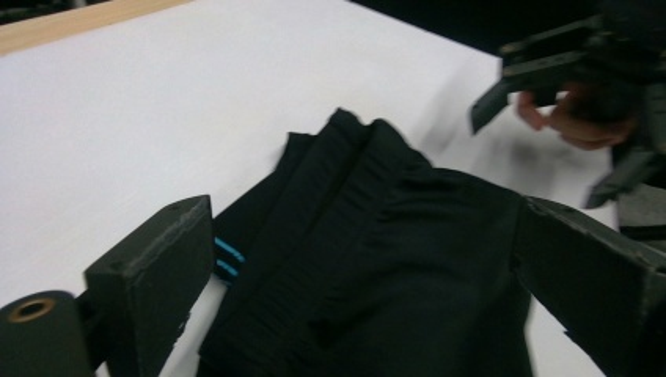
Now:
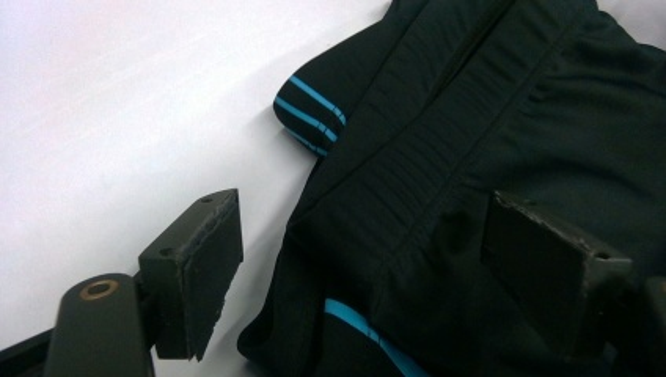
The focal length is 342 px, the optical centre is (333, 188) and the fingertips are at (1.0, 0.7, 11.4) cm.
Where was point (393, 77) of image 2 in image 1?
[278, 221]
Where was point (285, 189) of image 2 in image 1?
[200, 321]
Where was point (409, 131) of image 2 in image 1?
[288, 262]
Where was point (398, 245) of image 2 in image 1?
[274, 352]
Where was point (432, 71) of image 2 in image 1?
[307, 210]
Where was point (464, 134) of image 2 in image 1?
[329, 256]
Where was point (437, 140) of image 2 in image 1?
[309, 266]
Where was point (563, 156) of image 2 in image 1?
[403, 260]
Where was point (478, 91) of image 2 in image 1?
[340, 221]
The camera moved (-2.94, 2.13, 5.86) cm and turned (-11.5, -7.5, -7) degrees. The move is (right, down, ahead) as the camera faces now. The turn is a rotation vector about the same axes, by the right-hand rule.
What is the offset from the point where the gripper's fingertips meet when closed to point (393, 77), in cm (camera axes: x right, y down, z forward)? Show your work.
Match in image 1: (278, 221)
Lens distortion: small
With the camera's turn undone = (278, 221) rotated by (11.5, 7.5, 7) degrees = (324, 148)
Disparity in y = 148 - 77 = 71 px
Pixels from centre = 148 - 188 = -40 px
Depth = (focal length * move down - pixels from centre * move ahead) / disparity = (342 * 2.13 - (-40) * 5.86) / 71 = (728.46 - (-234.4)) / 71 = 962.86 / 71 = 13.6 cm
Right of the camera = (x - centre x) * depth / focal length = (393 - 333) * 13.6 / 342 = 2.4 cm
Down from the camera = (y - centre y) * depth / focal length = (77 - 188) * 13.6 / 342 = -4.4 cm
From the fingertips = (right, down, depth) - fingertips = (2.4, -4.4, 13.6) - (1.0, 0.7, 11.4) = (1.4, -5.1, 2.2) cm
Between the fingers? no
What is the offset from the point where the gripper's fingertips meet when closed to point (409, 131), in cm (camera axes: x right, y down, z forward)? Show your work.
Match in image 1: (288, 262)
Lens distortion: small
With the camera's turn undone = (288, 262) rotated by (11.5, 7.5, 7) degrees = (329, 189)
Disparity in x = 329 - 409 = -80 px
Pixels from centre = 329 - 333 = -4 px
Depth = (focal length * move right - pixels from centre * move ahead) / disparity = (342 * (-2.94) - (-4) * 5.86) / (-80) = (-1005.48 - (-23.44)) / (-80) = -982.04 / (-80) = 12.3 cm
Right of the camera = (x - centre x) * depth / focal length = (409 - 333) * 12.3 / 342 = 2.7 cm
Down from the camera = (y - centre y) * depth / focal length = (131 - 188) * 12.3 / 342 = -2.1 cm
From the fingertips = (right, down, depth) - fingertips = (2.7, -2.1, 12.3) - (1.0, 0.7, 11.4) = (1.7, -2.8, 0.9) cm
Between the fingers? no
